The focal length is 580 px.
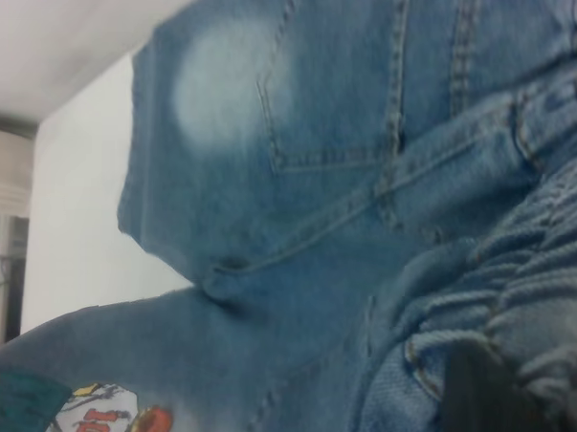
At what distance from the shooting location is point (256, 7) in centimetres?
46.8

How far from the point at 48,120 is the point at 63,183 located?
15.5 centimetres

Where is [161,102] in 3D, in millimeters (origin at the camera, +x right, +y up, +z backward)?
(-124, 111, -569)

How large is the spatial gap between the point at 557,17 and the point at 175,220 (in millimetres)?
342

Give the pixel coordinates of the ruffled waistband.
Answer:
(540,287)

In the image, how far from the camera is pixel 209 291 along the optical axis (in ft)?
1.455

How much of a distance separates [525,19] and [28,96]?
85.9 centimetres

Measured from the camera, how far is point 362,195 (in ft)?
1.118

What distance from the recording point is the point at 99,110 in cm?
74.7

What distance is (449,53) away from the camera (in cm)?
30.9

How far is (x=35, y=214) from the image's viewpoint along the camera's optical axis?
94.0 centimetres

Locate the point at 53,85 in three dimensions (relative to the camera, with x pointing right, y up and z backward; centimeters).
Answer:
(-36.0, 20.0, -89.3)

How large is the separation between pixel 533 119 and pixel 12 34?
0.682 m

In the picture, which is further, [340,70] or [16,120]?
[16,120]

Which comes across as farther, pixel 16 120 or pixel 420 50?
pixel 16 120

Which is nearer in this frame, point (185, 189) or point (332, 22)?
point (332, 22)

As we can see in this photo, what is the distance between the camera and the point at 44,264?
875 millimetres

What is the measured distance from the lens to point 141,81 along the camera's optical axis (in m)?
0.620
